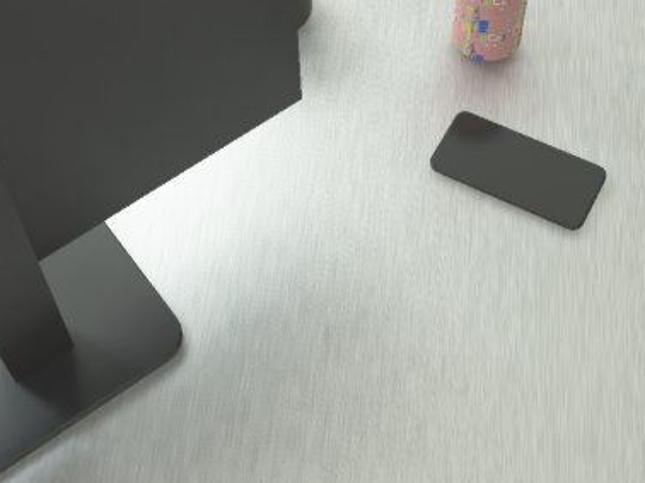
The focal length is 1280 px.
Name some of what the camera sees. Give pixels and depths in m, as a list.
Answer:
- phone [519, 169]: 1.138 m

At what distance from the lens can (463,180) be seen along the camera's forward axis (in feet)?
3.725

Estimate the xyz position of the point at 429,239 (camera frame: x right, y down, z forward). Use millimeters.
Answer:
(92, -2, 1114)

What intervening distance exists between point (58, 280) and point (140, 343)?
0.095 m

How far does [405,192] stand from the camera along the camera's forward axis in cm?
113.9

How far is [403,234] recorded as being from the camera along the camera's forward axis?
1118 millimetres

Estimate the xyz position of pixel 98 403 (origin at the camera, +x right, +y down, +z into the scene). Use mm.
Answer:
(-180, 130, 1038)

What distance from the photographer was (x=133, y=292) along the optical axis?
1.084 metres

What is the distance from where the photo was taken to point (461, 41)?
1195mm

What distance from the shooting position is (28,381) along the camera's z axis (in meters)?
1.047

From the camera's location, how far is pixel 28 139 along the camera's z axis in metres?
0.866

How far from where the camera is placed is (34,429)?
1.026 metres
